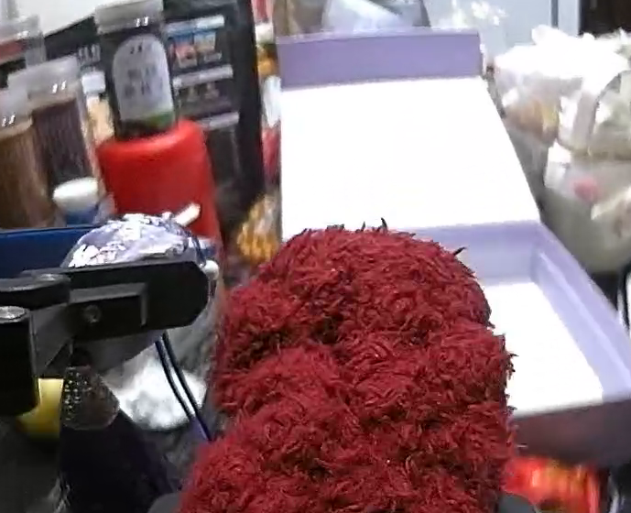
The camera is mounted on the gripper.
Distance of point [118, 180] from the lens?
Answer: 17.5in
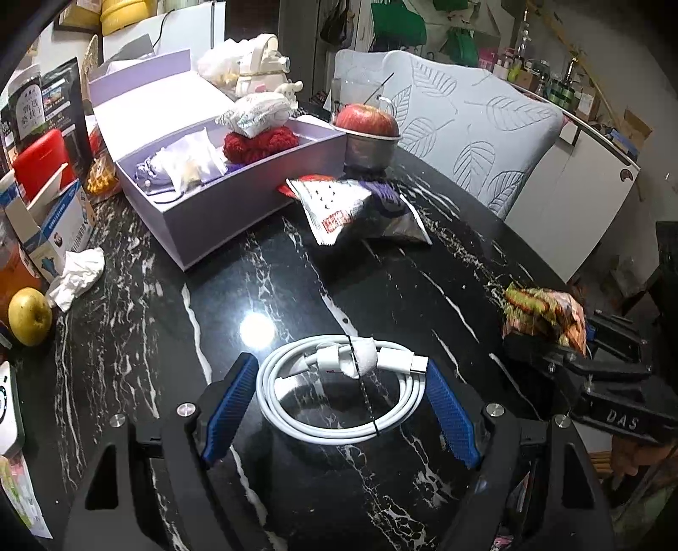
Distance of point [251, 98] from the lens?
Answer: 9.8in
